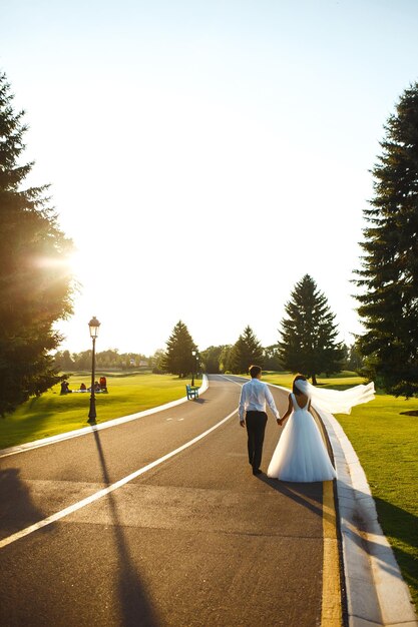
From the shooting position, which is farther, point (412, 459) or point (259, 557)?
point (412, 459)

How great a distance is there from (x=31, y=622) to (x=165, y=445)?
8578 millimetres

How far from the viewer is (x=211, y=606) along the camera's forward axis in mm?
3670

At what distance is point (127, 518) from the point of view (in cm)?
586

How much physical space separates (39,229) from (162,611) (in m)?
18.0

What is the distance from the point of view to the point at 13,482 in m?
7.79

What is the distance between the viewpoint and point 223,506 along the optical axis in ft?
21.2

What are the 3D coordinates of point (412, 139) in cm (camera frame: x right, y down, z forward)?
(1003, -857, 2180)

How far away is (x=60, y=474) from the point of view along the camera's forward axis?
848 cm

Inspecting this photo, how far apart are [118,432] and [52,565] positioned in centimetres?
1070

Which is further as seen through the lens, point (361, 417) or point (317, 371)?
point (317, 371)

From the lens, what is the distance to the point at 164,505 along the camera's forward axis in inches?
255

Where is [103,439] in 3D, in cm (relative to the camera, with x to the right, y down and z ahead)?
(-316, 377, 1327)

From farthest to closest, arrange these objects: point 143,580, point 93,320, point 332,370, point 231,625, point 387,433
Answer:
1. point 332,370
2. point 93,320
3. point 387,433
4. point 143,580
5. point 231,625

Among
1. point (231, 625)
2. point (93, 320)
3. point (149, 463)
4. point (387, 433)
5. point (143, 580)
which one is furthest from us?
point (93, 320)

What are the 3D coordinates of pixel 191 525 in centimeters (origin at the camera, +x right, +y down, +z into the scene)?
(-22, 269, 562)

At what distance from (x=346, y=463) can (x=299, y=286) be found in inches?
2013

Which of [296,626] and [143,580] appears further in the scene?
[143,580]

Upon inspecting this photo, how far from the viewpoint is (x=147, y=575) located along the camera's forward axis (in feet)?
13.8

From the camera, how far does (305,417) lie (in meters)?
8.27

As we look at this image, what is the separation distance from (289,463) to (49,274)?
455 inches

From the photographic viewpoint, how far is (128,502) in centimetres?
661

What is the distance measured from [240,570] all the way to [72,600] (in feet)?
5.15
